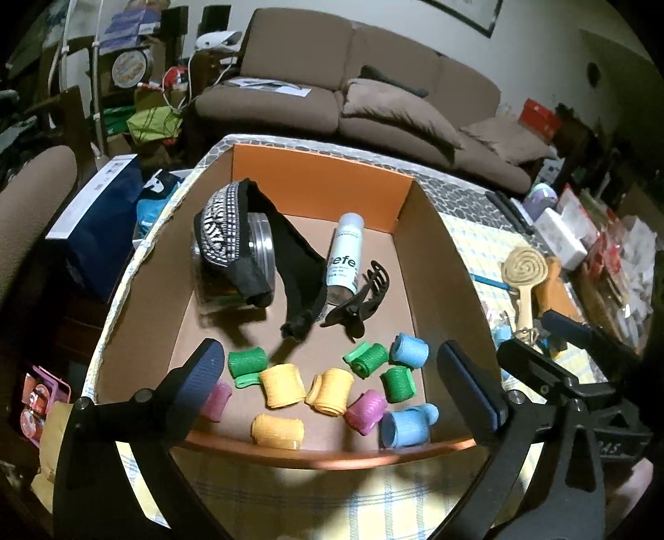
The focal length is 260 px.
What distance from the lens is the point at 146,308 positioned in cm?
14.2

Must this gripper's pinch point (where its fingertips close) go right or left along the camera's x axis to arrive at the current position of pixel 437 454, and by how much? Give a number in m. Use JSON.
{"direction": "right", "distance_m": 0.058}

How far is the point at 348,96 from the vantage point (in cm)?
87.2

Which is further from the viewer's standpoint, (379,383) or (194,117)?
(194,117)

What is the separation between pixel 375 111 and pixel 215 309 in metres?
0.965

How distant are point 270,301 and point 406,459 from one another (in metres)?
0.119

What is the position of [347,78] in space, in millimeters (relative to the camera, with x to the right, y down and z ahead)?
(98, -1098, 1194)

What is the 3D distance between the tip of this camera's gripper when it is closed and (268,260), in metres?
0.081

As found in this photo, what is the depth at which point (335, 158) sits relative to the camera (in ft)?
0.945

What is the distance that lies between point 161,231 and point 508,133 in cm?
185.6

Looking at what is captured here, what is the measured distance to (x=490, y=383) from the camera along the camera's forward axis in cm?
7.2

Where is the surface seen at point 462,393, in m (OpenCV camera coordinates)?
(0.050, 0.048, 0.080)

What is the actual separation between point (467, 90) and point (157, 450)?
2020 mm

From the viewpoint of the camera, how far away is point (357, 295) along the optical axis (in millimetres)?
231

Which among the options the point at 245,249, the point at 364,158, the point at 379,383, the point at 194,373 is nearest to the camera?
the point at 194,373

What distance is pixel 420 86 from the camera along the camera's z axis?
1241 mm

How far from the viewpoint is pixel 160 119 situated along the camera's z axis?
818mm

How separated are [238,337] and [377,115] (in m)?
0.977

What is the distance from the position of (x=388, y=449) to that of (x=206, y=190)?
10.91 inches

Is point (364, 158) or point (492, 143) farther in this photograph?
point (492, 143)

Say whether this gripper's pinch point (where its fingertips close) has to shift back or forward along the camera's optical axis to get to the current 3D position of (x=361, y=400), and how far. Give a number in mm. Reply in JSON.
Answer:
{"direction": "forward", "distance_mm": 53}

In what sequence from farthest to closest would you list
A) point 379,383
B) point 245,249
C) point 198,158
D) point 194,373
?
1. point 198,158
2. point 379,383
3. point 245,249
4. point 194,373

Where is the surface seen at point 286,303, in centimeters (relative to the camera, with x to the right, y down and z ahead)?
(-4.3, 3.5, 24.8)

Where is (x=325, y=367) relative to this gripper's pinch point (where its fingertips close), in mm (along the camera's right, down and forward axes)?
(-4, 52, 82)

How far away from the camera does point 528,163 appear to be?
3.818 feet

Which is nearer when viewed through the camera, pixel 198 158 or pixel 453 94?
pixel 198 158

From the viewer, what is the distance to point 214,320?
21.5 centimetres
